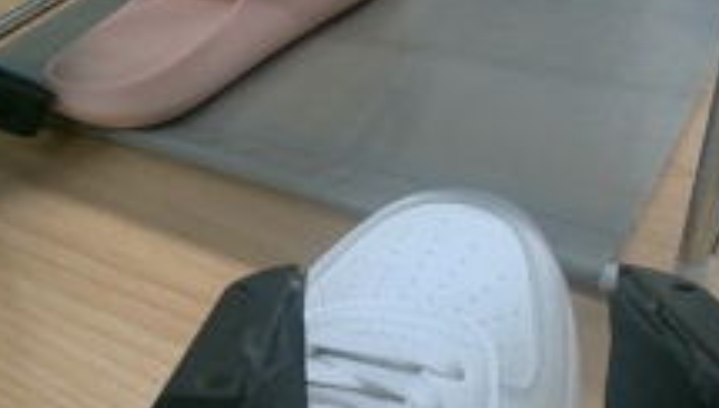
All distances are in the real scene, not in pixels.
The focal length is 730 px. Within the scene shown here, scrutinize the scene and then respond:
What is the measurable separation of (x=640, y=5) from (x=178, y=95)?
0.260 meters

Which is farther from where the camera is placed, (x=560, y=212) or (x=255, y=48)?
(x=255, y=48)

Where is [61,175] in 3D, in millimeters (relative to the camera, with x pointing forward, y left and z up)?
(381, 151, 14)

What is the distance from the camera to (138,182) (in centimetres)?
36.7

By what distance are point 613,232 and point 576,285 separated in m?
0.031

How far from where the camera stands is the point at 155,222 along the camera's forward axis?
341 mm

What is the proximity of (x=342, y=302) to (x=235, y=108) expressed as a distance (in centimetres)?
22.5

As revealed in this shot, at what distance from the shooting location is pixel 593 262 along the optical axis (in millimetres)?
270

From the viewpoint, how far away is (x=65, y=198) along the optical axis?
14.39 inches

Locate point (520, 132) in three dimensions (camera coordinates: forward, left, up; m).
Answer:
(0.345, -0.076, 0.033)

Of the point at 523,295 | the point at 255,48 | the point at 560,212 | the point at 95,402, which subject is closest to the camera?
the point at 523,295

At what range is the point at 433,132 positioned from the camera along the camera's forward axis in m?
0.356

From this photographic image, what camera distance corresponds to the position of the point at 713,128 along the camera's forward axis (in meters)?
0.202

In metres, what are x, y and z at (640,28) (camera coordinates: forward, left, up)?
(0.397, -0.152, 0.094)

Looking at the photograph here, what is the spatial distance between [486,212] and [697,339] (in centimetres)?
14.9

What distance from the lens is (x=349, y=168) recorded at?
345 millimetres

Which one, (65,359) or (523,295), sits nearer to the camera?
(523,295)

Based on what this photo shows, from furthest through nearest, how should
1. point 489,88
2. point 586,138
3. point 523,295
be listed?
1. point 489,88
2. point 586,138
3. point 523,295

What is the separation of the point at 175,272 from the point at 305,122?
0.111 meters

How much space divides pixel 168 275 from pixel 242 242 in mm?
34

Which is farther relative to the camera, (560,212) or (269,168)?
(269,168)

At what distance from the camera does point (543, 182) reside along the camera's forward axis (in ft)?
1.031

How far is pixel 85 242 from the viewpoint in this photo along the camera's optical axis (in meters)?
0.337
